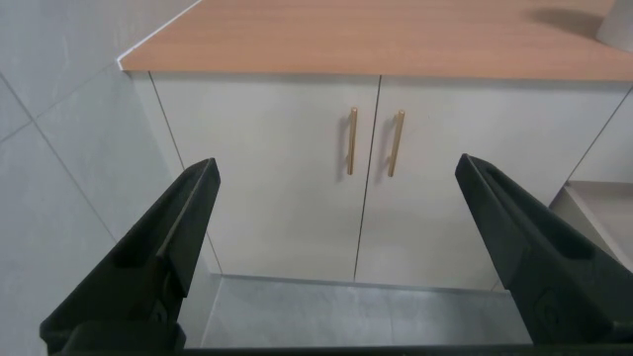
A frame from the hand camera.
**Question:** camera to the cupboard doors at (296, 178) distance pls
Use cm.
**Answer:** 66.3 cm.

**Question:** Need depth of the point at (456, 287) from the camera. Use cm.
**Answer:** 89.6 cm.

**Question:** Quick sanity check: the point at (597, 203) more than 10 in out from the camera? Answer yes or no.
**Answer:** Yes.

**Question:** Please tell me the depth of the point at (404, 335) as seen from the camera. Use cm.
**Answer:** 91.4 cm.

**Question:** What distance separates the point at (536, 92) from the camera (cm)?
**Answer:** 49.1 cm.

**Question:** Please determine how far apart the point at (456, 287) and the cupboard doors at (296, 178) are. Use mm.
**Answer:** 581 mm.

